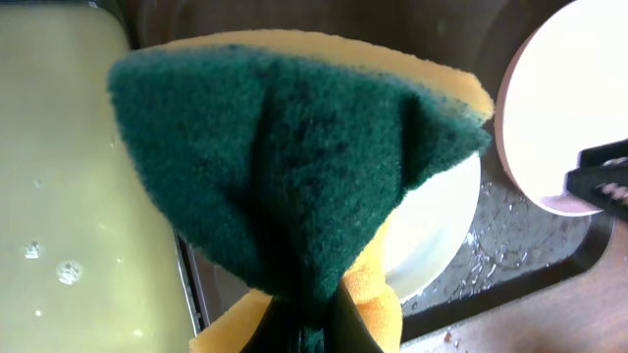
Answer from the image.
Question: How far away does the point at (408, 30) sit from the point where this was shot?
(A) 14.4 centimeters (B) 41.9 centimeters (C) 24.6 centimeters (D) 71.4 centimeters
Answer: (C)

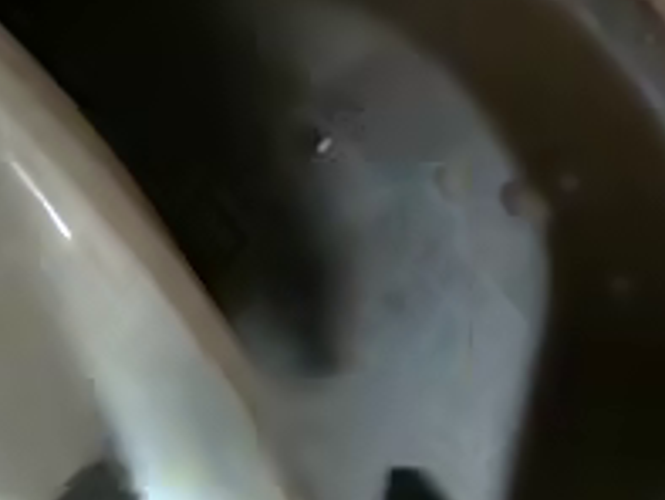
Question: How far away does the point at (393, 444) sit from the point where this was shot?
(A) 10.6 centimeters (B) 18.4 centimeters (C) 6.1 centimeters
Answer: (A)

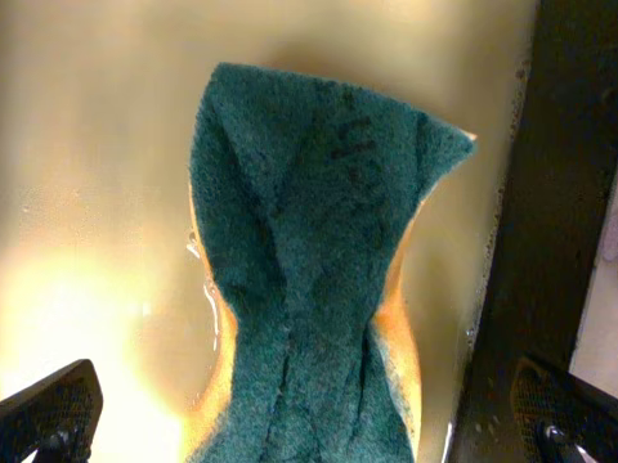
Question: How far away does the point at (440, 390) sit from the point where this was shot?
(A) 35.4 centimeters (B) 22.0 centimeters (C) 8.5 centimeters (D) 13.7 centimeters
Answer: (D)

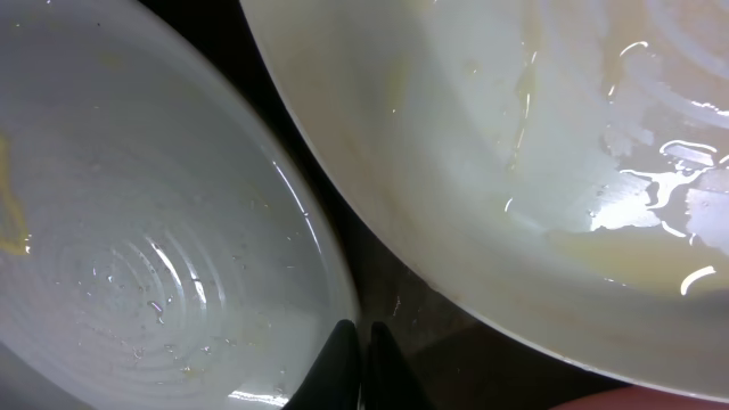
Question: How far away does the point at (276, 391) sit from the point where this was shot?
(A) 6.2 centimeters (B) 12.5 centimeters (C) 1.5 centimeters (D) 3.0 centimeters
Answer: (B)

